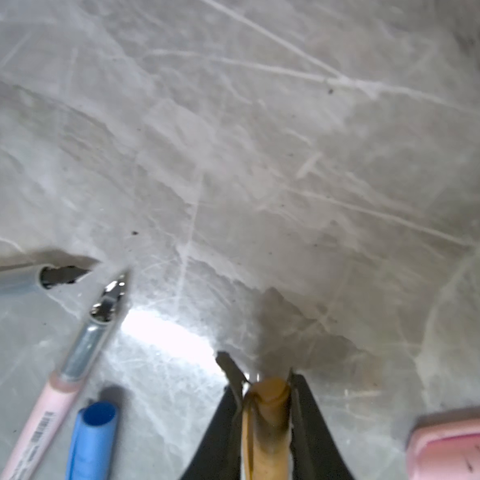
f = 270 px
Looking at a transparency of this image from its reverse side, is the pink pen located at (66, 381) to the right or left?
right
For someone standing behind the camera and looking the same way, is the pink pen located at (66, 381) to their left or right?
left
